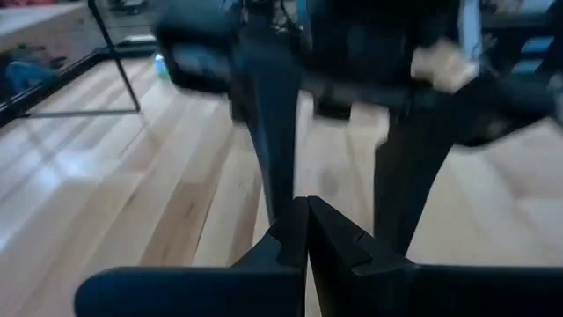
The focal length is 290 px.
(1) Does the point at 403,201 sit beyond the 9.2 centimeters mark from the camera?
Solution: Yes.
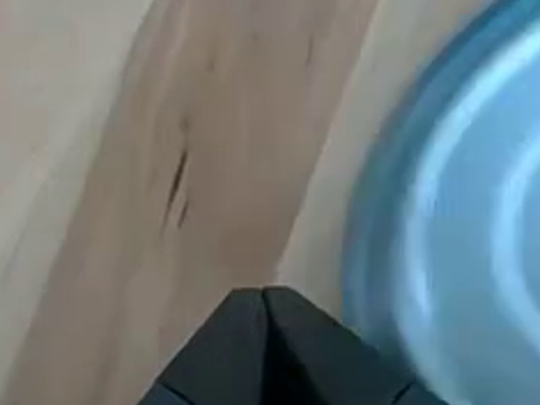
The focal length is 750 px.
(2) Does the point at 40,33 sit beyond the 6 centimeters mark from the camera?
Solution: Yes.
